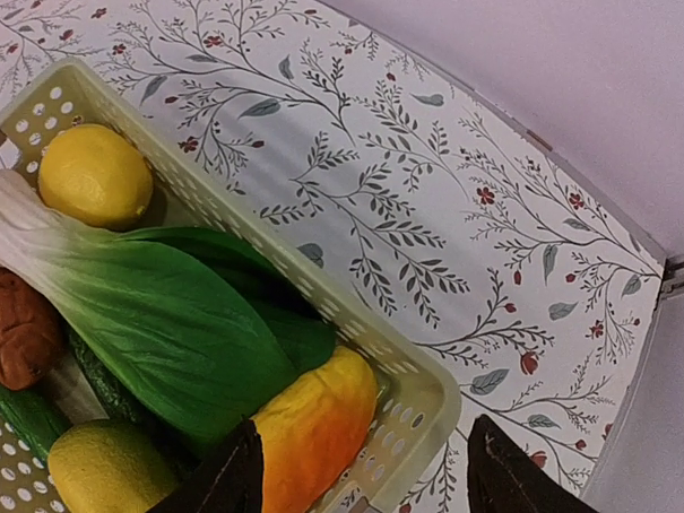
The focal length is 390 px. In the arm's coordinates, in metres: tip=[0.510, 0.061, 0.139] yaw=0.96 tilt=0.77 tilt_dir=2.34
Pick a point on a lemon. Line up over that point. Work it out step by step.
Lemon: at (94, 179)
Going straight down, the gripper lands at: (333, 403)
Offset right in the picture ≈ -0.135 m
Offset up in the picture ≈ 0.108 m
Picture right, in the arm's axes = (cos(yaw), sin(yaw)) = (cos(0.96), sin(0.96)) = (0.574, 0.819)
Picture up, in the arm's axes = (-sin(yaw), cos(yaw)) = (-0.819, 0.574)
Move = offset right × picture right + offset up × picture up = -0.135 × (0.574, 0.819) + 0.108 × (-0.819, 0.574) = (-0.166, -0.049) m
New position = tip + move = (0.510, 0.061) + (-0.166, -0.049) = (0.344, 0.012) m
Distance to move = √((-0.166)² + (-0.049)²) = 0.173 m
Lined up already (within 0.02 m)? 0.173 ≥ 0.02, so no
